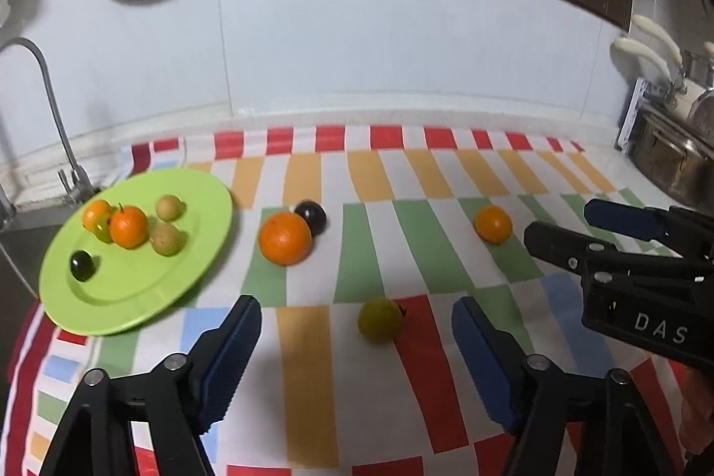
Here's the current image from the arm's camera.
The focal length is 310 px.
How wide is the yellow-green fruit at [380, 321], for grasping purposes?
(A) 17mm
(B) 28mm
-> (B) 28mm
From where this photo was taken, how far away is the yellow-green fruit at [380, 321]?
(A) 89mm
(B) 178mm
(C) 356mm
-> (B) 178mm
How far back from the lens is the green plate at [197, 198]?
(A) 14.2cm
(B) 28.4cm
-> (B) 28.4cm
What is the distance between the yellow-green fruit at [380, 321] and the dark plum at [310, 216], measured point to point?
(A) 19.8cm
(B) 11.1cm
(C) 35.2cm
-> (B) 11.1cm
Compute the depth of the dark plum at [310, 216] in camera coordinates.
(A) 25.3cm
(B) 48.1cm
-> (A) 25.3cm
